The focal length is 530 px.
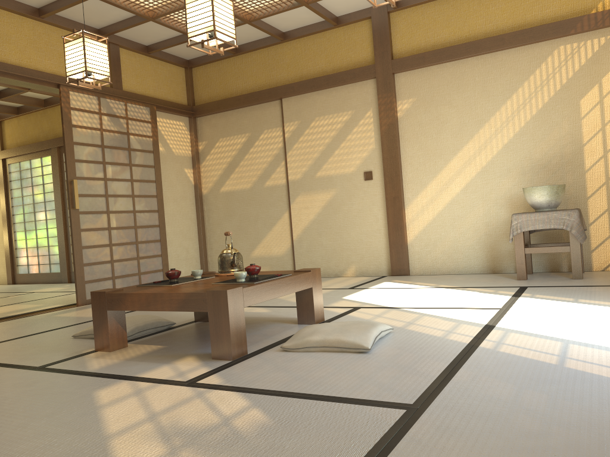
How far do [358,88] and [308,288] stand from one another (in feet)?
11.1

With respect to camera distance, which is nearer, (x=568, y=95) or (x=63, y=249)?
(x=568, y=95)

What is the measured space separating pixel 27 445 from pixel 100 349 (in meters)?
1.39

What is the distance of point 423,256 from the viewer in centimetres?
575

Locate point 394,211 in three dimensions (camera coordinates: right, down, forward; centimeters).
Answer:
(99, -19, 581)

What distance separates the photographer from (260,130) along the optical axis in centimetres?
675

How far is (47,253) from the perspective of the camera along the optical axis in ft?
29.3

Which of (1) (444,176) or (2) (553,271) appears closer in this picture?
(2) (553,271)

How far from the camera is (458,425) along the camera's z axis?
1593 mm

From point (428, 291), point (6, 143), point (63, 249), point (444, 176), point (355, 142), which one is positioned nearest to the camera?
point (428, 291)

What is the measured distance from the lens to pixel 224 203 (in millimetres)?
7071

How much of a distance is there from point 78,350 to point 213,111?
4.46m

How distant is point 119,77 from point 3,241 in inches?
201

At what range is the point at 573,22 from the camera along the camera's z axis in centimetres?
489

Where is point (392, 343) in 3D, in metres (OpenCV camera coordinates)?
(0.45, 0.59, 2.69)

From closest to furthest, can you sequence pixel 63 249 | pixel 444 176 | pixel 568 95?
1. pixel 568 95
2. pixel 444 176
3. pixel 63 249

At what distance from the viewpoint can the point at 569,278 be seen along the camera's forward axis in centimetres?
456

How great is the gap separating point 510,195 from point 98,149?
435 centimetres

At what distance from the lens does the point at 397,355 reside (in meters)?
2.45

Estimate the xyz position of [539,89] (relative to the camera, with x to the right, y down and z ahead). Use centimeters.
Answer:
(227, -135, 512)

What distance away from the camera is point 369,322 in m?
2.91

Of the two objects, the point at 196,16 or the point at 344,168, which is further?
the point at 344,168

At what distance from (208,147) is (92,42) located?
3.35 m
